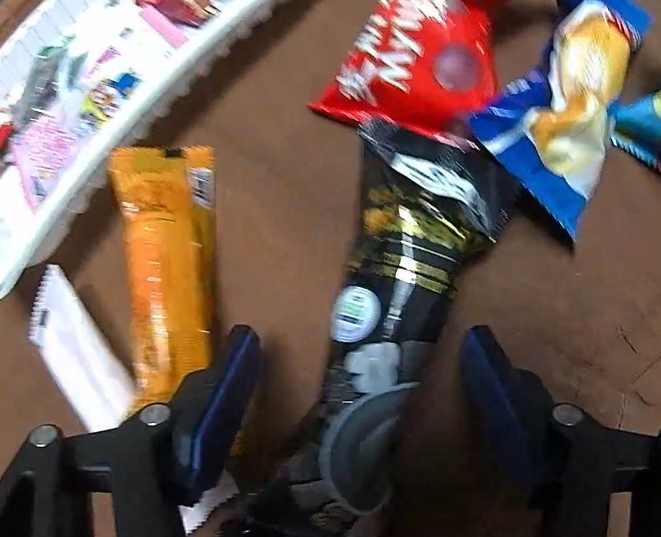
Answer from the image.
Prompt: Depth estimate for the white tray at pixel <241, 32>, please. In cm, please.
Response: Approx. 17.2 centimeters.

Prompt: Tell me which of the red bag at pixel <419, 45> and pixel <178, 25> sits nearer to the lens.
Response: The red bag at pixel <419, 45>.

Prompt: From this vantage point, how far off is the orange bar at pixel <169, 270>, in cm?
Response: Approx. 12.8 centimeters.

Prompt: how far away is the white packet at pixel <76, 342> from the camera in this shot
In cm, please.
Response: Approx. 13.6 centimeters.

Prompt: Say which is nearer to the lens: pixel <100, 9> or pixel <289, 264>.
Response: Pixel <289, 264>.

